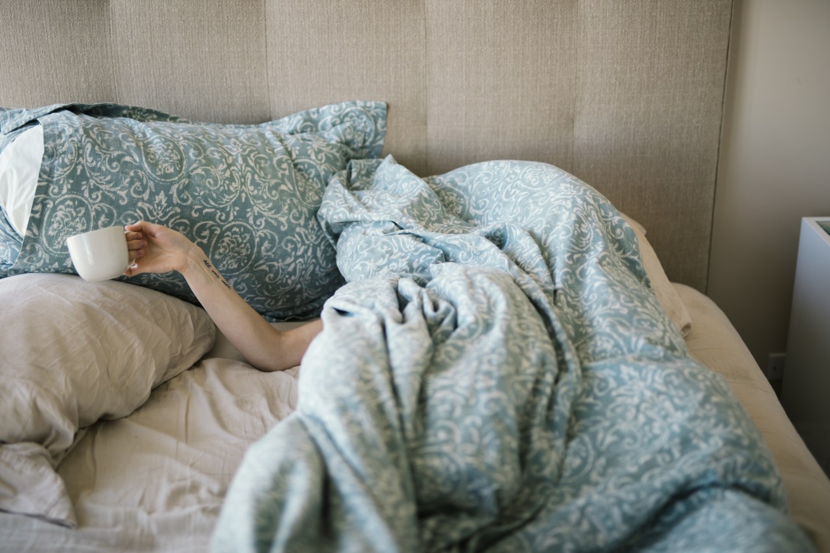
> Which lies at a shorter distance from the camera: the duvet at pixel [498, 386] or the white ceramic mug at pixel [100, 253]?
The duvet
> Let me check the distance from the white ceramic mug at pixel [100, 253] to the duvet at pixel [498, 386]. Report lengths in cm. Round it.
71cm
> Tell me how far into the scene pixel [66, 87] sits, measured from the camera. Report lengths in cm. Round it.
203cm
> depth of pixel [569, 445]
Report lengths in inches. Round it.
51in
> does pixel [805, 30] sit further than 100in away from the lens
No
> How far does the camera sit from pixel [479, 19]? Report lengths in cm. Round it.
203cm
